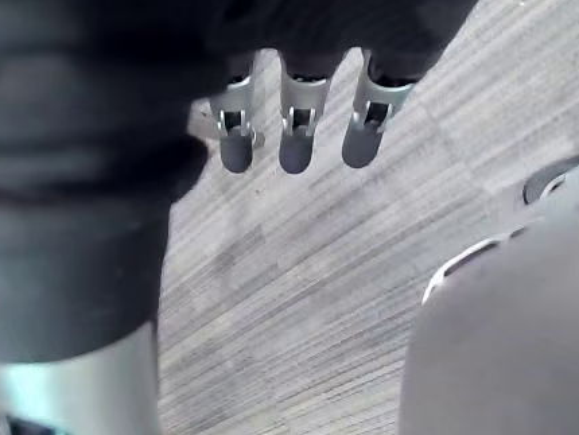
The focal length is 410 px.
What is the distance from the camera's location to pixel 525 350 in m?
0.164

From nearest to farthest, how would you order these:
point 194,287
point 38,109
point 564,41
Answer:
point 38,109, point 564,41, point 194,287

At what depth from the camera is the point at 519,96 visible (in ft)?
1.794

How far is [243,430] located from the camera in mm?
723

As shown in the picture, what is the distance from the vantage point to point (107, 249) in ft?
0.188

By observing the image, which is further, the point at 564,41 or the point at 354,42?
the point at 564,41

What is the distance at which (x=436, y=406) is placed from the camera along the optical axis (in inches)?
6.76

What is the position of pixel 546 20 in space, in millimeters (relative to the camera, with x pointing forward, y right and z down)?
(538, 299, -231)

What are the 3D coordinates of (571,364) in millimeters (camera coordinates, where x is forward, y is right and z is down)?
(150, 95, 50)

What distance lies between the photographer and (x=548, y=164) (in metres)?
0.536

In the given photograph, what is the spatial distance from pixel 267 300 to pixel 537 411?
1.847ft

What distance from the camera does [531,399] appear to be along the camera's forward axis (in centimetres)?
14.7

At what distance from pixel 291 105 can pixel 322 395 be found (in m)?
0.593

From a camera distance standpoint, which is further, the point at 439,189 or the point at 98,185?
the point at 439,189

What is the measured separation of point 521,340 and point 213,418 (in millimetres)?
714

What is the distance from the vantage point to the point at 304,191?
64.7cm

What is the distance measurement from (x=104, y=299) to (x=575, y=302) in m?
0.177

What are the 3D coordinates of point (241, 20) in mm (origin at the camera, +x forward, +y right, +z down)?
(62, -7, -29)

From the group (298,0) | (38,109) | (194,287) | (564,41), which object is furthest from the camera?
(194,287)

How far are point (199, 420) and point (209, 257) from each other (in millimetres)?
326

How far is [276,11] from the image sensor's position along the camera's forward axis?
7.2cm

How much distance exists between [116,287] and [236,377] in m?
0.723

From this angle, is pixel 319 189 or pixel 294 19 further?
pixel 319 189
